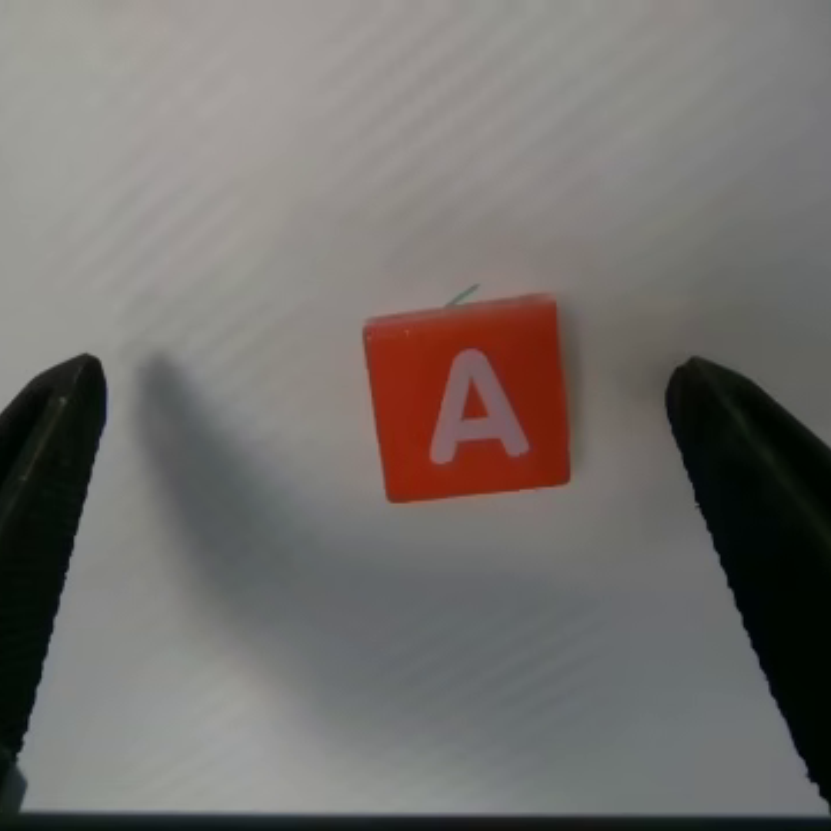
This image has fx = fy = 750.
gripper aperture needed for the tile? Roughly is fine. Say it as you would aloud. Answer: Three centimetres.
